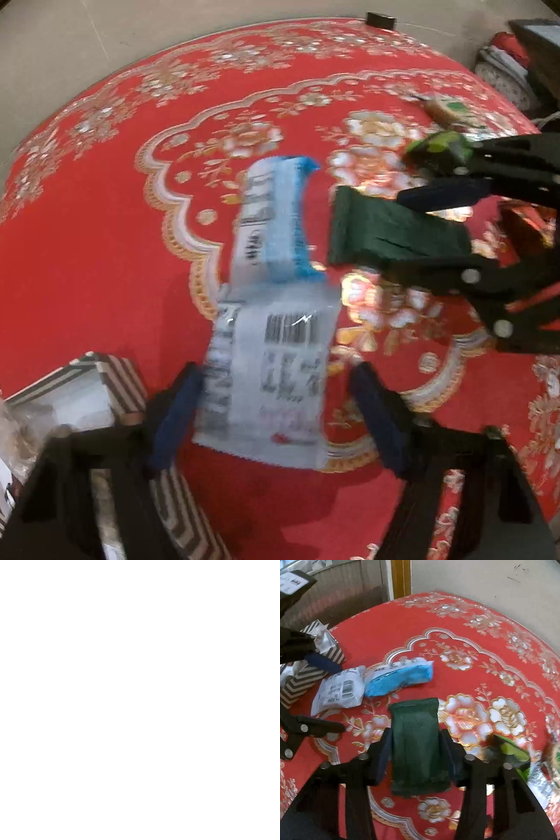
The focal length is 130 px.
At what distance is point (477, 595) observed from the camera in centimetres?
35.9

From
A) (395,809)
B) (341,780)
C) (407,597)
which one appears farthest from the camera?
(407,597)

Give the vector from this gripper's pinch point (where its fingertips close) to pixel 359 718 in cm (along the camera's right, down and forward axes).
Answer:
(-6.4, -1.7, 0.6)

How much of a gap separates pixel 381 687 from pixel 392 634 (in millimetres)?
140

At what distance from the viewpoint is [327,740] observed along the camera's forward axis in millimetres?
119

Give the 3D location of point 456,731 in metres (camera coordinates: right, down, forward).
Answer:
(0.037, 0.033, 0.131)

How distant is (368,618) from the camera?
0.875ft

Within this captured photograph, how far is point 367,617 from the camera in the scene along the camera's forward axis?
0.883ft

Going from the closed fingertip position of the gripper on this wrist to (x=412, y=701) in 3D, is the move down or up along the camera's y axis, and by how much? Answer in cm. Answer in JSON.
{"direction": "up", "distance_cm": 3.6}

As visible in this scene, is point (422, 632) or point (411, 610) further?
point (411, 610)

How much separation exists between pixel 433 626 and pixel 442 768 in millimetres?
245

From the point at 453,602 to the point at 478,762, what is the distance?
451 millimetres

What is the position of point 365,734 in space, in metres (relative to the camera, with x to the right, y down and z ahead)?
(-0.056, 0.035, 0.127)

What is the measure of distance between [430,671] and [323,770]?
129mm

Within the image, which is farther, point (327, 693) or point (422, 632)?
point (422, 632)

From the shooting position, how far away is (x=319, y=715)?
0.134m

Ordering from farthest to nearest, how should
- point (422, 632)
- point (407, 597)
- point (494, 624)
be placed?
1. point (407, 597)
2. point (494, 624)
3. point (422, 632)

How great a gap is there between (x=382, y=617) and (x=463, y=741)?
306 millimetres

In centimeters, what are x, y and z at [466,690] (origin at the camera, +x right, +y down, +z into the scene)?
(5.7, -1.2, 15.7)

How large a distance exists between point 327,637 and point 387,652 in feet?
0.386

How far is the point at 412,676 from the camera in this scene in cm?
13.7

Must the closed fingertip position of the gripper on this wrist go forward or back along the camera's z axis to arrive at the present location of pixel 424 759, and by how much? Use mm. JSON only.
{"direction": "back", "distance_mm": 23}

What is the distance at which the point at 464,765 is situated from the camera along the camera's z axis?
7.2 centimetres

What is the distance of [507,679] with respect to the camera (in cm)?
17.1

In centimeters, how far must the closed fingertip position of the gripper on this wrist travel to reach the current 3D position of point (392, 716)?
3.3

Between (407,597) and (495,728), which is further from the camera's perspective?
(407,597)

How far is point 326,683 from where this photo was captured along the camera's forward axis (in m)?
0.138
